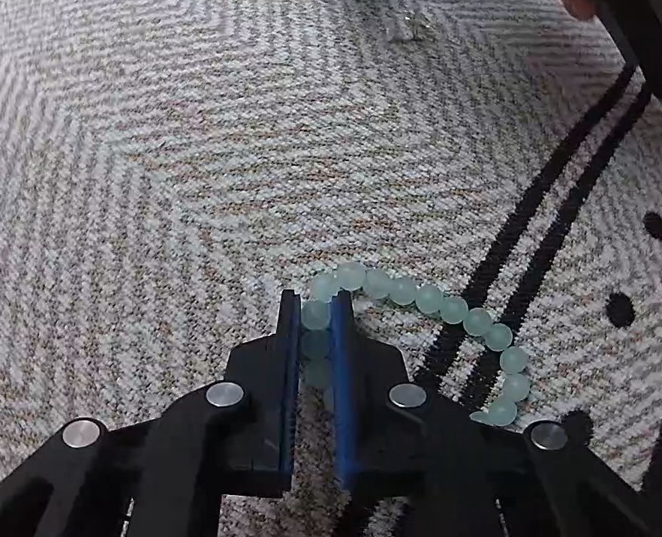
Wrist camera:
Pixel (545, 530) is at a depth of 58 mm.
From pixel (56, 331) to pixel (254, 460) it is 86 mm.
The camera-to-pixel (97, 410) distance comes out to 116 mm.
